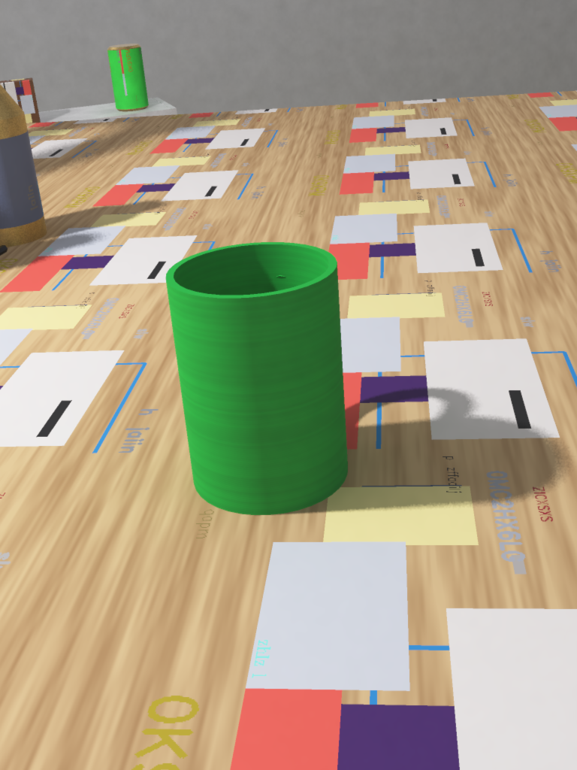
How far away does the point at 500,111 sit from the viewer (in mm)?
1113

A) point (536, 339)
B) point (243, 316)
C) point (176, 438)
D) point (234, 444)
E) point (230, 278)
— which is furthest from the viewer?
point (536, 339)

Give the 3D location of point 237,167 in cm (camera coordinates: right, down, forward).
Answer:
(-5.2, -22.1, 94.1)

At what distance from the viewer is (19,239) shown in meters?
0.74

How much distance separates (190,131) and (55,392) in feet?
2.42

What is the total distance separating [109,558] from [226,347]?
0.09m

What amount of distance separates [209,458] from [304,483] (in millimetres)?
39

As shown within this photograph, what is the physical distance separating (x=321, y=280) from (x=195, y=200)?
51.8cm

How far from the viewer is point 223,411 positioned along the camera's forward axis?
1.142 feet

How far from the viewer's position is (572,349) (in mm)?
484

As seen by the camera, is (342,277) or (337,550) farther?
(342,277)

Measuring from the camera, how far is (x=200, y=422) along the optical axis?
0.36m

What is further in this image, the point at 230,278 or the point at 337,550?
the point at 230,278

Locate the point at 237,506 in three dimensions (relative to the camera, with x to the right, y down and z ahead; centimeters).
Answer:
(-2.0, 4.8, 36.6)

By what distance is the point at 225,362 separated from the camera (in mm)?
338

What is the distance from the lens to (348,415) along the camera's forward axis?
0.43m

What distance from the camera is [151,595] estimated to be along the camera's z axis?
1.063 feet
